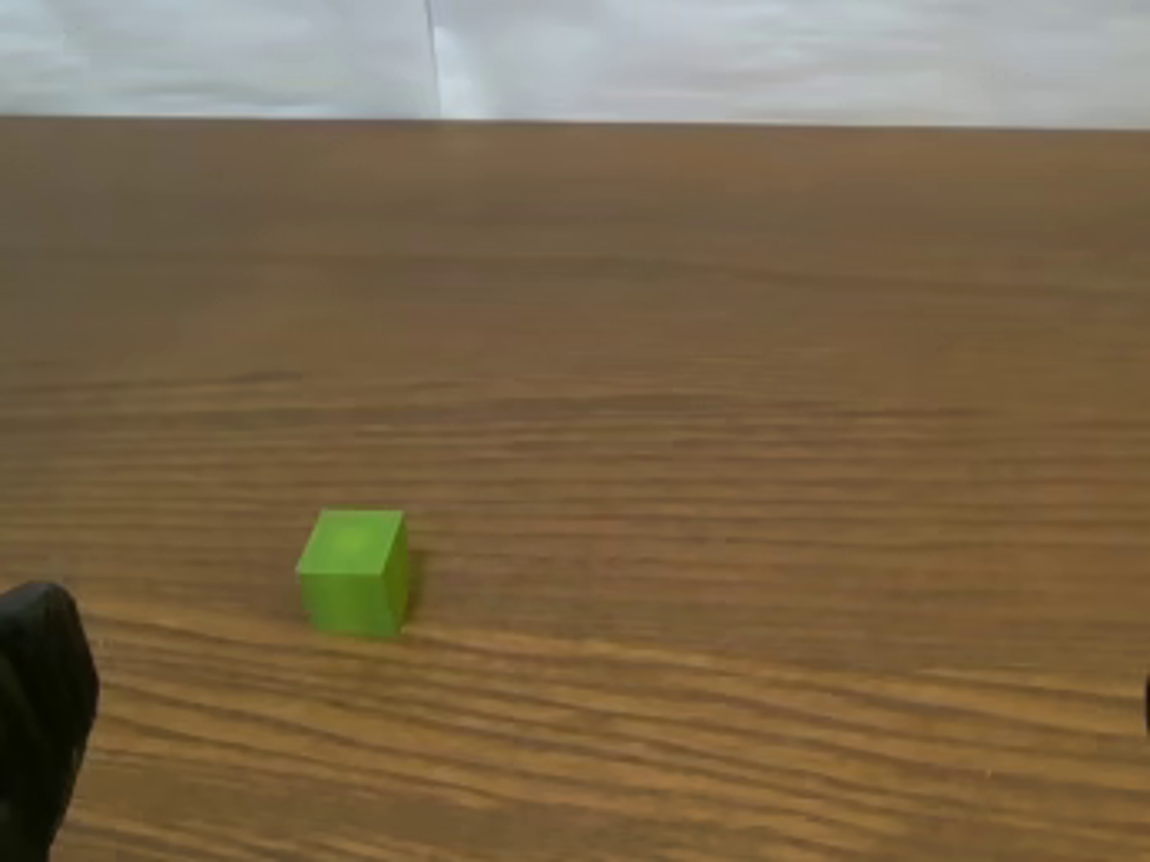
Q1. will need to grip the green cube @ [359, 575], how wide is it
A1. 3.2 cm or so.

